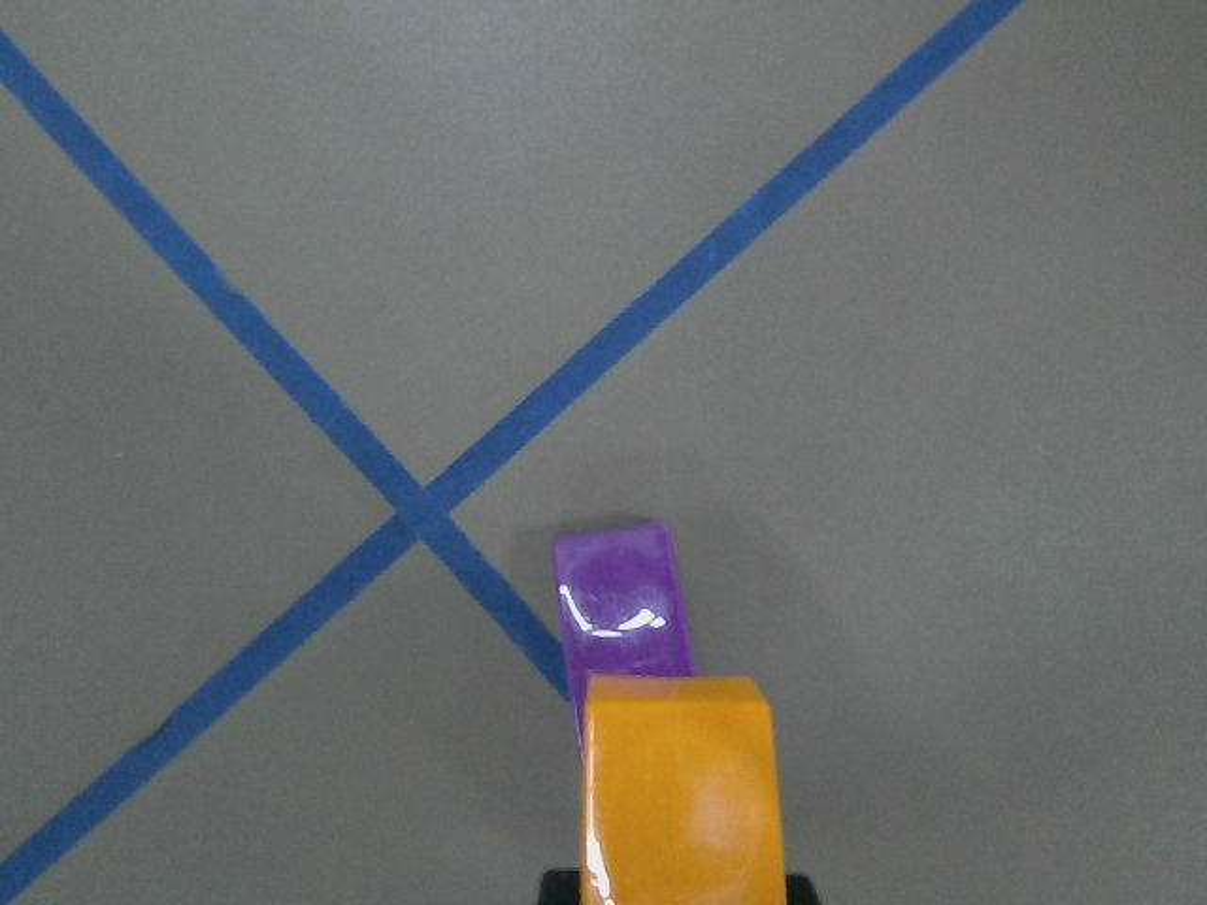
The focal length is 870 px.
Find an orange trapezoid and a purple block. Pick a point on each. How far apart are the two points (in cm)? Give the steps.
Orange trapezoid: at (679, 781), depth ≈ 14.6 cm
Purple block: at (621, 608), depth ≈ 22.6 cm
Gap in the image plane ≈ 1.7 cm
Depth gap = 22.6 − 14.6 = 8.0 cm
Distance = √(gap in the image plane² + depth gap²) = √(1.7² + 8.0²) = 8.2 cm
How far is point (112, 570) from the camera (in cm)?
24.3
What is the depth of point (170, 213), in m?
0.24
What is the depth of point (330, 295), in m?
0.24
